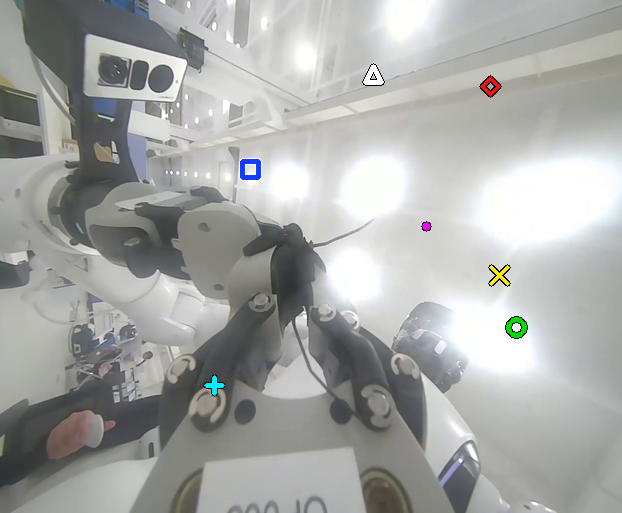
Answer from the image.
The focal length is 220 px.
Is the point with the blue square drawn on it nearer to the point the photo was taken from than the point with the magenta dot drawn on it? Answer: No.
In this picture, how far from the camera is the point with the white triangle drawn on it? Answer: ~13.3 ft.
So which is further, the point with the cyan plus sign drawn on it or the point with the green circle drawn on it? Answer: The point with the green circle drawn on it.
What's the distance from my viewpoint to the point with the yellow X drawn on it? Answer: ~11.1 ft.
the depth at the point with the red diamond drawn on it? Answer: ~10.6 ft.
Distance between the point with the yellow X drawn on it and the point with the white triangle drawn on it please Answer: ~13.0 ft.
